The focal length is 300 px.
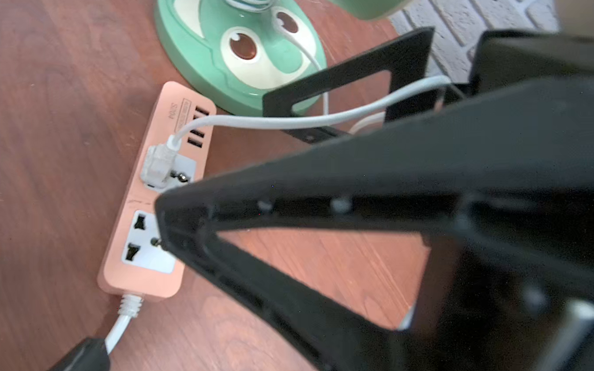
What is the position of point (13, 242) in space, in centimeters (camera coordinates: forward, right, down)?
(15.7, -17.4, 3.3)

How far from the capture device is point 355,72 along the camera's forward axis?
177 millimetres

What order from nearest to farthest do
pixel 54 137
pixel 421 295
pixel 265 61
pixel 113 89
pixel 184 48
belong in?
1. pixel 421 295
2. pixel 54 137
3. pixel 113 89
4. pixel 184 48
5. pixel 265 61

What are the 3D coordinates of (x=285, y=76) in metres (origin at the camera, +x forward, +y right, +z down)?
(0.315, -0.014, -0.109)

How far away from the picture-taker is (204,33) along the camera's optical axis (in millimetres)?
270

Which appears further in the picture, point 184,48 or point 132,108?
point 184,48

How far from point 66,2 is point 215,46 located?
5.17 inches

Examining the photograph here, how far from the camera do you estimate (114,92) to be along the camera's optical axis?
22.3 centimetres

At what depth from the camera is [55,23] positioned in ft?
0.695

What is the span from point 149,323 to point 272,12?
1.039 ft

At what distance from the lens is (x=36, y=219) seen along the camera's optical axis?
168 millimetres

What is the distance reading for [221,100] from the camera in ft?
0.901

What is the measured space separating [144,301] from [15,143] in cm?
13.4

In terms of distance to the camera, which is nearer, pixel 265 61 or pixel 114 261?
pixel 114 261

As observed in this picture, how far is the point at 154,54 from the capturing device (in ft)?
0.843

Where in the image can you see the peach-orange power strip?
(148, 198)

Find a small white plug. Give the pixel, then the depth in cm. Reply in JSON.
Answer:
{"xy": [159, 166], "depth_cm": 20.1}

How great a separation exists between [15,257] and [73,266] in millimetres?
32

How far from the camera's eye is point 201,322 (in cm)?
21.1
